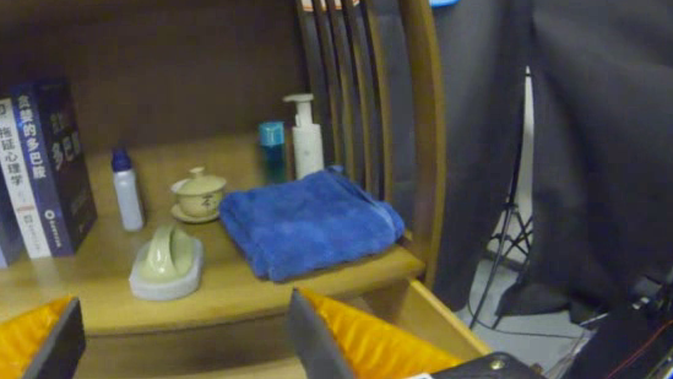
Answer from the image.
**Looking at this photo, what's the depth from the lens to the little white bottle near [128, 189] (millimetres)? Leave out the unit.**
517

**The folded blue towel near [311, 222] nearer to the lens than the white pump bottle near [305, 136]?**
yes

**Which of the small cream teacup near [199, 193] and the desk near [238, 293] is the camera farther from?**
small cream teacup

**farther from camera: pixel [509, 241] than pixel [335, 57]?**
yes

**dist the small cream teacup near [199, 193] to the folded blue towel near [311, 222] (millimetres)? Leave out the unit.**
195

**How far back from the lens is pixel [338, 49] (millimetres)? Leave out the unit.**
524

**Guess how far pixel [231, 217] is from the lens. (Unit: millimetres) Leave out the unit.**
494

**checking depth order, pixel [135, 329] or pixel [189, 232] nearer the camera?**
pixel [135, 329]

